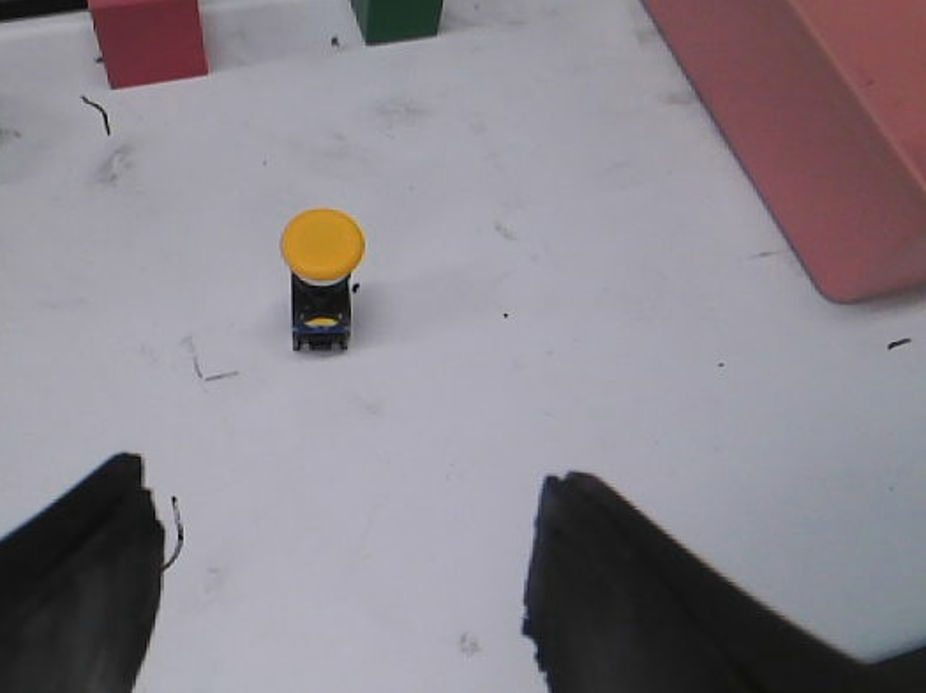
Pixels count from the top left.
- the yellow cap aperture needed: 3.7 centimeters
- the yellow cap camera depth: 38.2 centimeters
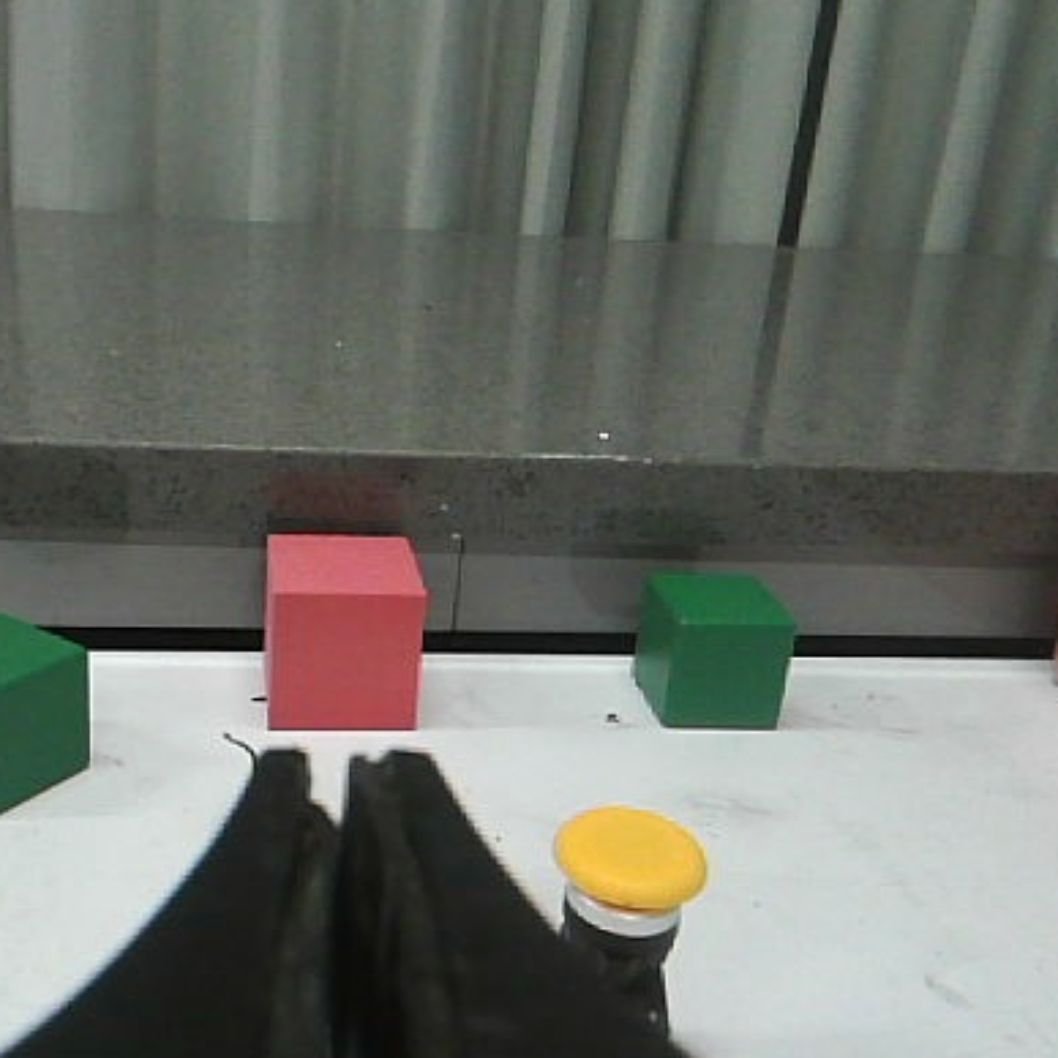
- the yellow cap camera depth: 32.6 centimeters
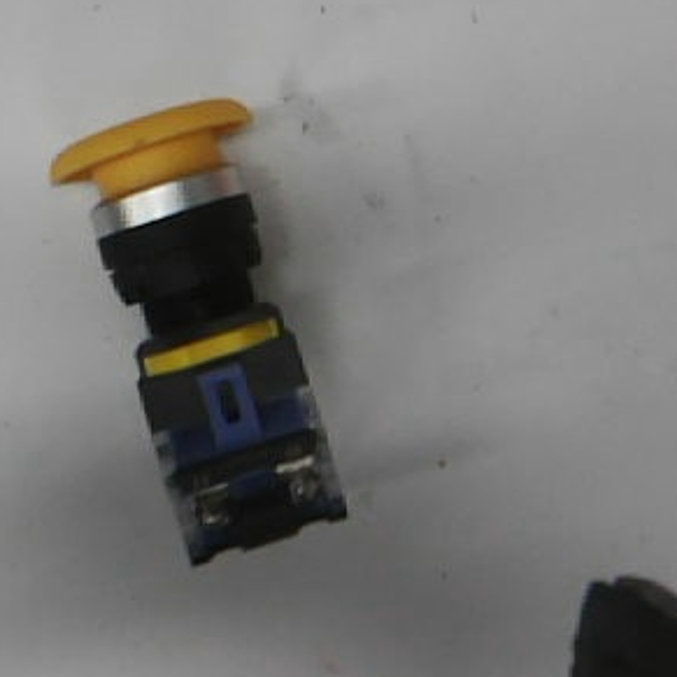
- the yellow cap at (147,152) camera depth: 19.3 centimeters
